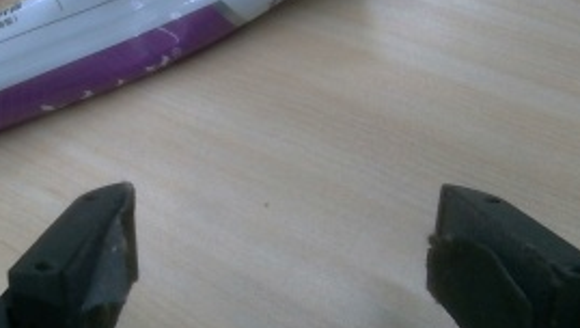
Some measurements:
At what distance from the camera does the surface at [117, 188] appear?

0.091 m.

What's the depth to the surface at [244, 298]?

0.124 m.

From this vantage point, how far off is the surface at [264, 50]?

0.169 m.

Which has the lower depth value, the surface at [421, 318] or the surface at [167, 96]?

The surface at [421, 318].

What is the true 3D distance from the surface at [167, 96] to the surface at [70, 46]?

0.034 m.

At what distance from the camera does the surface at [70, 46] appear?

0.143 m.

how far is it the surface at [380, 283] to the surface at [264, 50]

0.090 m.

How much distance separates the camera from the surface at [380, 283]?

0.127 m.

